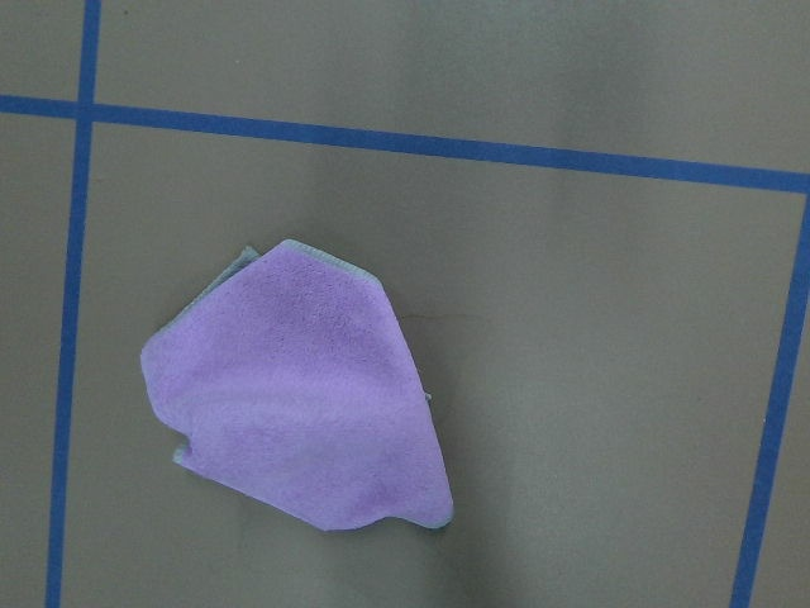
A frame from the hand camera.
Can I get the width of the purple cloth?
[A] 22.1 cm
[B] 14.2 cm
[B] 14.2 cm

